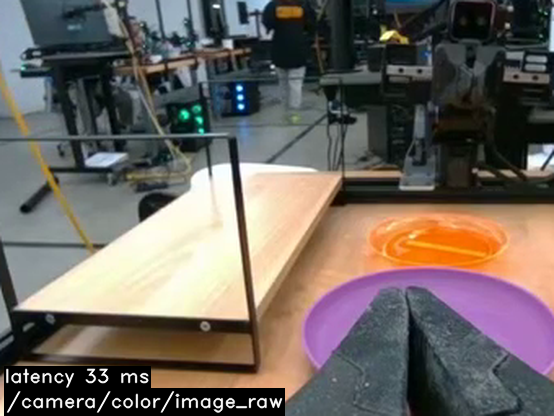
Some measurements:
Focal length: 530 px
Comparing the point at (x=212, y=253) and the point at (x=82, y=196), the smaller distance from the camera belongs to the point at (x=212, y=253).
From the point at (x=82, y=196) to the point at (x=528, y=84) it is 4.08 meters.
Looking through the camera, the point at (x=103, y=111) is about 4.45 meters away.
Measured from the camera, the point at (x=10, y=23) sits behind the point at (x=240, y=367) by 5.10 meters.
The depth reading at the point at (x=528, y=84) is 0.54 meters.
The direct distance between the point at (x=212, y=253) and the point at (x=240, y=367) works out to 0.14 meters.
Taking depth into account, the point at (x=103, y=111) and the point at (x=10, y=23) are 1.86 meters apart.
